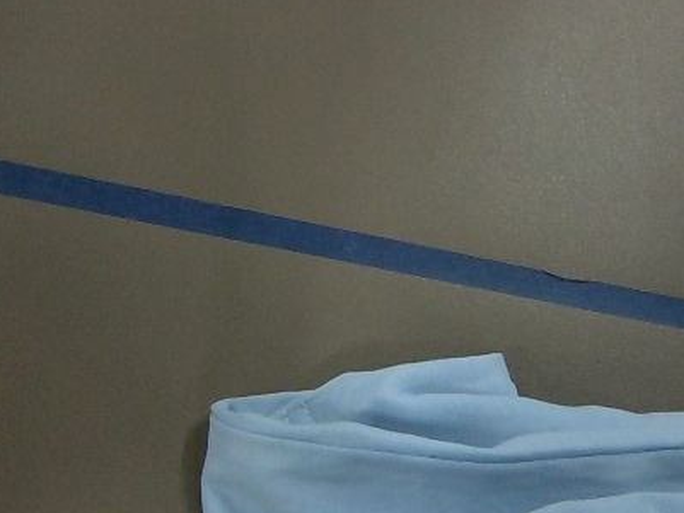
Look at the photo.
**Question:** How far is the spot at pixel (130,336) from the spot at pixel (168,438)? I need it in centimetres. A rough figure will do. Write numbers in words.
**Answer:** three centimetres

**Question:** Give me the depth of the spot at pixel (24,476). I need it in centimetres. A rough figure will do. Write numbers in words.
**Answer:** twenty-one centimetres

**Question:** What distance is the spot at pixel (168,438) from the camera at? I need it in centimetres. A rough figure will do. Write numbers in words.
**Answer:** twenty-two centimetres

**Question:** Estimate the distance between the camera and the spot at pixel (193,12). I need it in centimetres. A rough figure will do. Write numbers in words.
**Answer:** twenty-six centimetres

**Question:** What's the 3D distance the spot at pixel (24,476) to the spot at pixel (423,167)? I need it in centimetres. A rough figure will do. Write numbers in words.
**Answer:** fourteen centimetres

**Question:** Please report the distance between the lens and the spot at pixel (577,343). I need it in centimetres. A rough figure will do. Write numbers in words.
**Answer:** twenty-five centimetres

**Question:** How far back from the lens is the spot at pixel (19,72)? I need it in centimetres. A rough figure will do. Write numbers in words.
**Answer:** twenty-five centimetres

**Question:** What depth would a depth sensor at the camera report for the spot at pixel (423,167)? I need it in centimetres. A rough figure will do. Write numbers in words.
**Answer:** twenty-six centimetres

